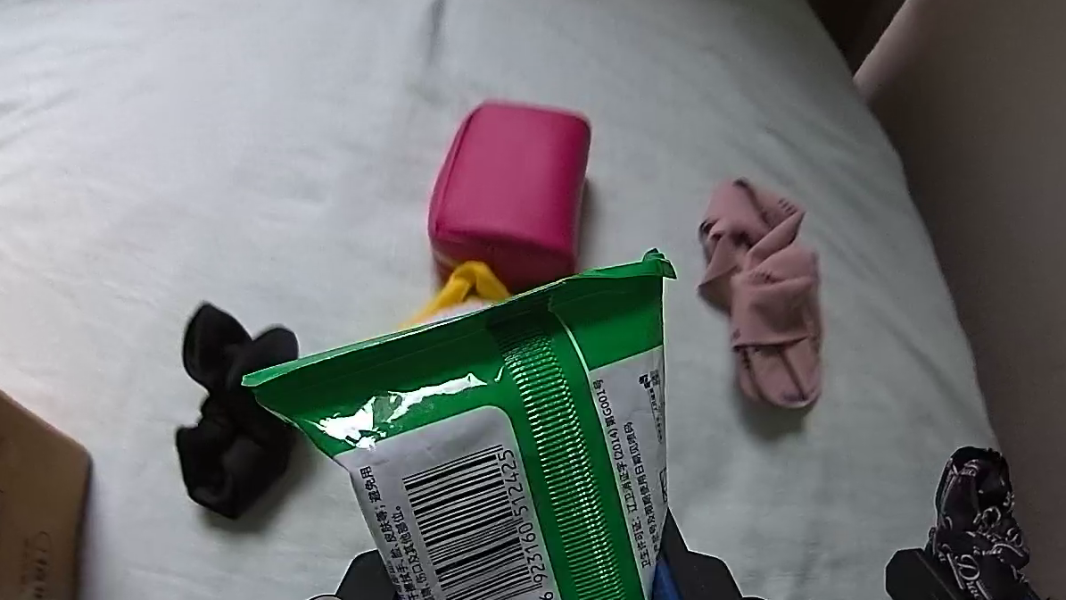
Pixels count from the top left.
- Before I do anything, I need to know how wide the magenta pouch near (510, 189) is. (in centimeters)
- approx. 6.5 cm
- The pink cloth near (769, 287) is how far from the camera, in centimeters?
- approx. 24.1 cm
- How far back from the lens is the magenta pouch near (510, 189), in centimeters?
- approx. 23.3 cm
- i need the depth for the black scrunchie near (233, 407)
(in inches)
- approx. 7.0 in
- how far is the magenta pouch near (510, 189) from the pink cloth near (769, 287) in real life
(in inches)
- approx. 5.0 in
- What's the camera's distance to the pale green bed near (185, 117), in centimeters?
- approx. 25.5 cm
